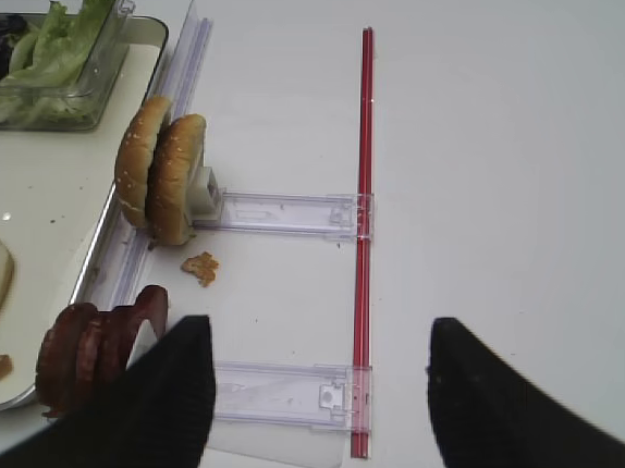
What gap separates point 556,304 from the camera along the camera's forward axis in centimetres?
34.8

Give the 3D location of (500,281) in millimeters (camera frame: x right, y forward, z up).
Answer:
(126, 357, -32)

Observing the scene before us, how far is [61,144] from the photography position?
429mm

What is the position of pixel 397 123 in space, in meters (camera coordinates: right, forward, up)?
(0.071, 0.439, 0.092)

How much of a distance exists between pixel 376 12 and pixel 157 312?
37.2 cm

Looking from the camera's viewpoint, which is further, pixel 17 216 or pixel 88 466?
pixel 17 216

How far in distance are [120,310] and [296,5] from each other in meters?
0.370

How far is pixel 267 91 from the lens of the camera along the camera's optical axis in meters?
0.462

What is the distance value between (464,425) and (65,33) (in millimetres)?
474

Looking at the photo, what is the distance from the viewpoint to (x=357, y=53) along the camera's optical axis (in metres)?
0.488

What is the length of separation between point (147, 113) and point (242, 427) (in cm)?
19.7

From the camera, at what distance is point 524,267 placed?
36.3 centimetres

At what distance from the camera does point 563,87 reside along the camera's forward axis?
1.510 ft

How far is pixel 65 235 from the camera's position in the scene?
38.2 cm

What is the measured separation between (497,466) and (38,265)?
36.9 centimetres

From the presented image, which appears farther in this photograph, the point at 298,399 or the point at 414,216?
the point at 414,216

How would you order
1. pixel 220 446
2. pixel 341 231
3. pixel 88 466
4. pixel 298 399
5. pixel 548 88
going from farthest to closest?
pixel 548 88
pixel 341 231
pixel 298 399
pixel 220 446
pixel 88 466

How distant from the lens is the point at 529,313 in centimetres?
34.4

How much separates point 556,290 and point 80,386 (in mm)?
290

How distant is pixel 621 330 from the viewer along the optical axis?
0.337 metres

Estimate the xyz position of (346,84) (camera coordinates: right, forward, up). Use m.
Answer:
(0.030, 0.467, 0.133)

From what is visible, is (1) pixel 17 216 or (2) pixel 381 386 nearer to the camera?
(2) pixel 381 386

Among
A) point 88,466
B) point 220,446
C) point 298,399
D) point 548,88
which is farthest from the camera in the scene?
point 548,88
